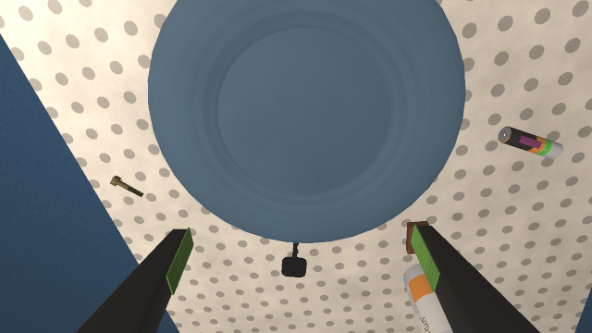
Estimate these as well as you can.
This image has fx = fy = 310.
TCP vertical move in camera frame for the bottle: down
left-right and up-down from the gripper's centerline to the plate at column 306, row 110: right: 0.006 m / up: 0.003 m
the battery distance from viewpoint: 0.255 m
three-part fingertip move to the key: left: 0.005 m / down: 0.177 m / forward: 0.145 m
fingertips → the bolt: 0.239 m
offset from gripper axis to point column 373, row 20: right: 0.052 m / up: 0.071 m
